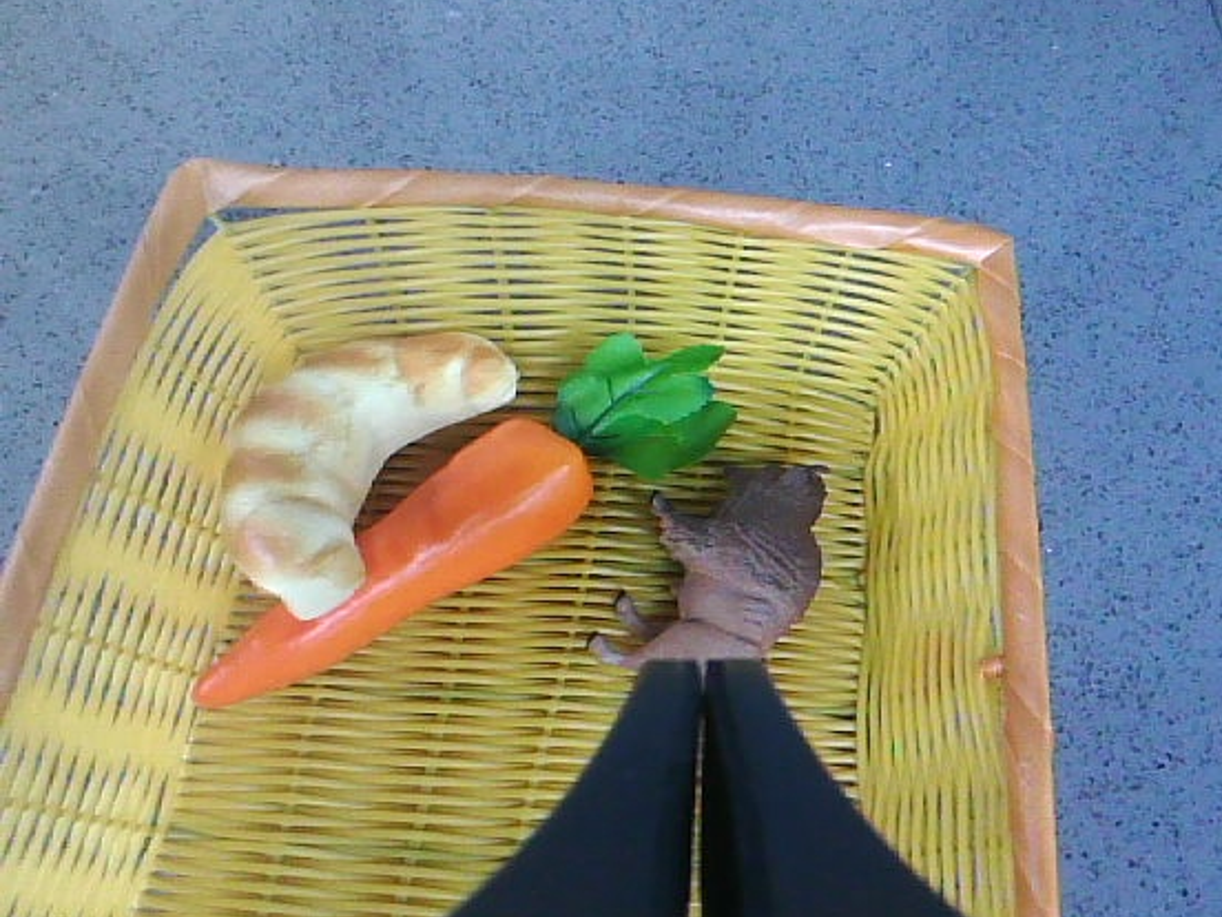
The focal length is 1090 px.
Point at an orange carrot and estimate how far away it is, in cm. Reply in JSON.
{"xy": [503, 499], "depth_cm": 34.9}
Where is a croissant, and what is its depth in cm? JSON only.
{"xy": [317, 433], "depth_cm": 34.2}
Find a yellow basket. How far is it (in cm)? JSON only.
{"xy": [209, 867], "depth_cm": 33.4}
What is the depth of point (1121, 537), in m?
0.402
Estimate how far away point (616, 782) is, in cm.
8.7
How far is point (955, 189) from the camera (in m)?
0.462
